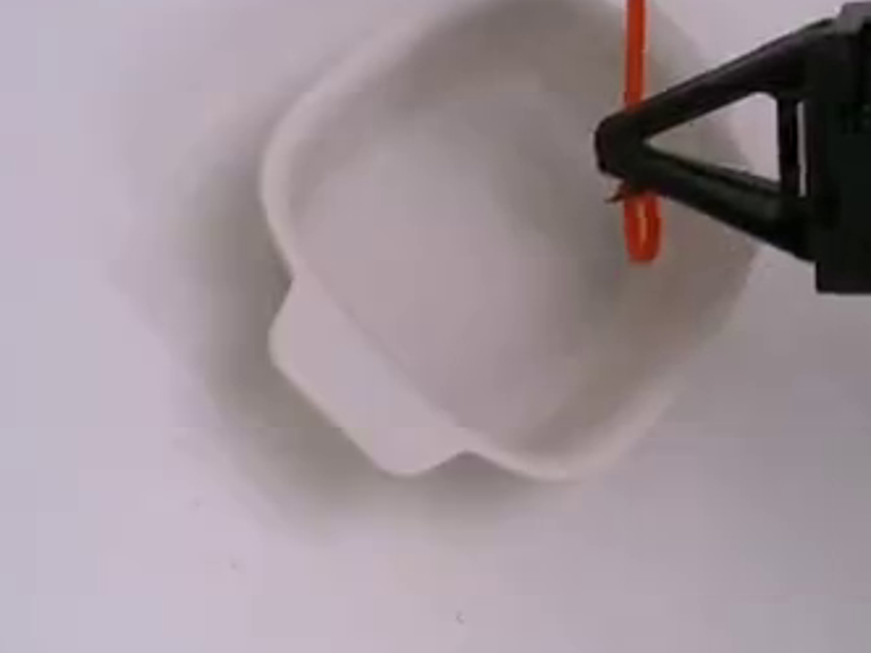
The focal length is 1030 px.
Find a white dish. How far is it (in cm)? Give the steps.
Position in the image: (439, 276)
Edges: (363, 48), (605, 459)
Size in pixels = √((605 - 363)² + (459 - 48)²) = 477 px
True size ≈ 15.2 cm
Depth = focal length × true size / size in pixels = 1030 × 15.2 / 477 = 32.8 cm
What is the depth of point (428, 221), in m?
0.36
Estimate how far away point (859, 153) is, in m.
0.27
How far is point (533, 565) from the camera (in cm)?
32.8
